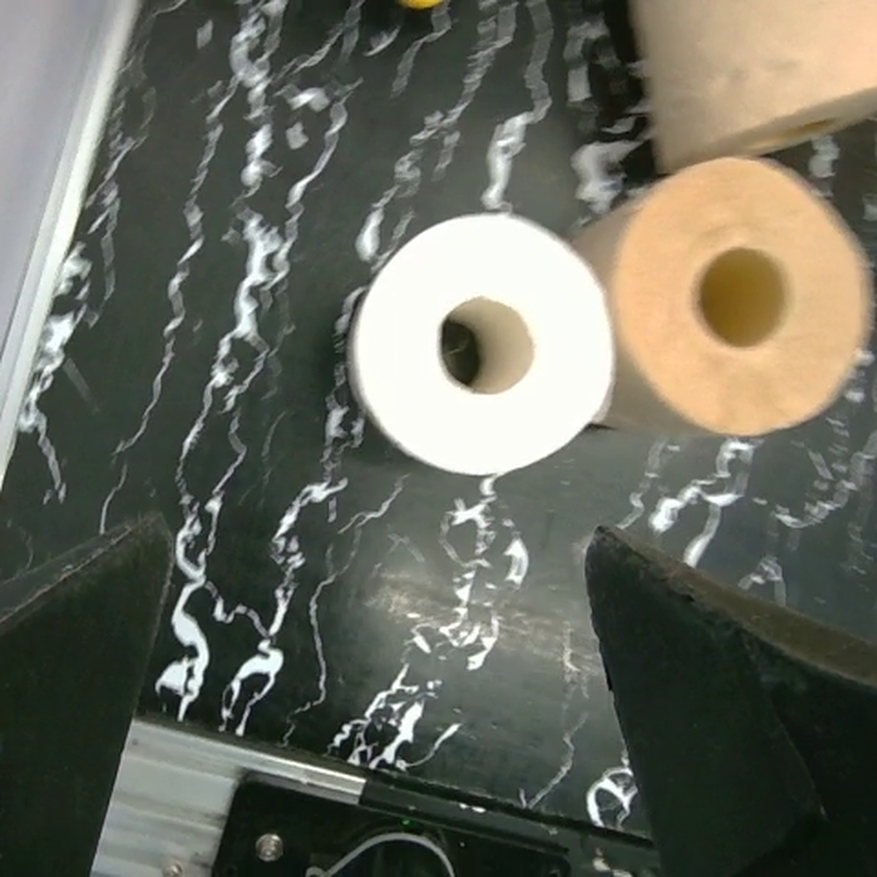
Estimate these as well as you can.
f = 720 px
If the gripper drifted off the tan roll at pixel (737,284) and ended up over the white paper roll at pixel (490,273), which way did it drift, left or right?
left
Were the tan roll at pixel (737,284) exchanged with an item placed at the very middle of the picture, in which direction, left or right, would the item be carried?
right
